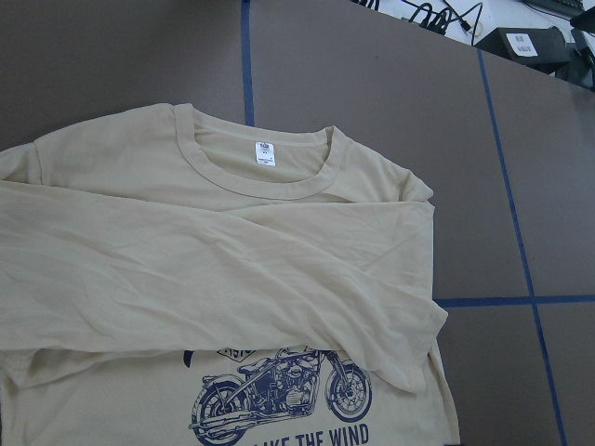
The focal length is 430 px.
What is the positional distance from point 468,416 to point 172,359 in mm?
328

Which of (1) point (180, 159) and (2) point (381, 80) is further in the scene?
(2) point (381, 80)

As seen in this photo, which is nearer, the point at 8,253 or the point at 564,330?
the point at 8,253

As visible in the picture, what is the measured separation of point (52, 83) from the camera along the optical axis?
0.363 metres

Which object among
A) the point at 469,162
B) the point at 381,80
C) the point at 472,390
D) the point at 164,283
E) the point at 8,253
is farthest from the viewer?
the point at 469,162

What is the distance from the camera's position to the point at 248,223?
0.407 metres

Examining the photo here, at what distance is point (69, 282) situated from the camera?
1.055ft

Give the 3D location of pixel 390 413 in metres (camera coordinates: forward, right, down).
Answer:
(0.423, 0.090, 0.185)

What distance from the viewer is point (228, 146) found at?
0.424m

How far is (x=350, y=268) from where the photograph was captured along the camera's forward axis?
448mm

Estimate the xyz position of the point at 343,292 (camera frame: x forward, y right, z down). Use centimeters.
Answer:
(43.4, 4.6, 6.7)

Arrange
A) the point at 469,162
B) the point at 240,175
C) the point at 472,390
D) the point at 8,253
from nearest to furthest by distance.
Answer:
the point at 8,253
the point at 240,175
the point at 472,390
the point at 469,162

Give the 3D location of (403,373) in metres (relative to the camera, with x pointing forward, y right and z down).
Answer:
(0.441, 0.107, 0.151)

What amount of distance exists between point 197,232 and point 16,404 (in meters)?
0.178

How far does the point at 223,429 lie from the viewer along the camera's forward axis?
1.138 ft

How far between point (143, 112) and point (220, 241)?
0.132m

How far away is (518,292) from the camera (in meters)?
0.568

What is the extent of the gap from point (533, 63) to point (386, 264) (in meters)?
0.636

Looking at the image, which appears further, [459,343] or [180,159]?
[459,343]

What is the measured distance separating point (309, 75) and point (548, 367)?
475 mm

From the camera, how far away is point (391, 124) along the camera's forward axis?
546mm

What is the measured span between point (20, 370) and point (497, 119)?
669mm

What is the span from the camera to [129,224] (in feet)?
1.171
